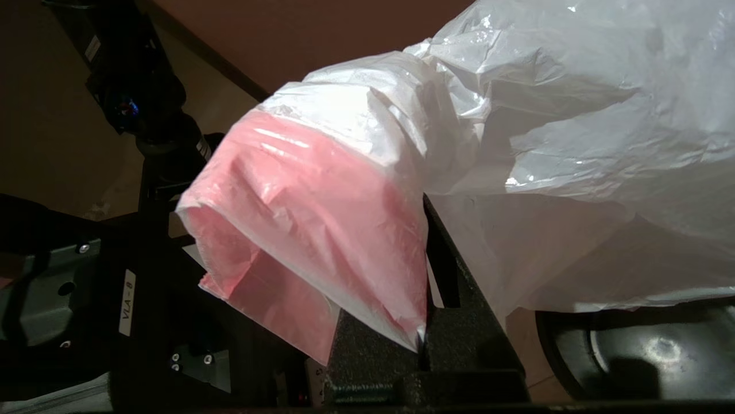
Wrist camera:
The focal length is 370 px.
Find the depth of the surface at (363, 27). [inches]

Its depth is about 27.2 inches.

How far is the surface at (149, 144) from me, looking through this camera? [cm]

Close to 51.4 centimeters.

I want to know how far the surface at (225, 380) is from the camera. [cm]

Somewhere near 40.0 centimeters.

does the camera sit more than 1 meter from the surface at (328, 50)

no

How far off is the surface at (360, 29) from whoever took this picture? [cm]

Close to 69.3 centimeters.

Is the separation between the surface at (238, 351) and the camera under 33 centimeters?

no

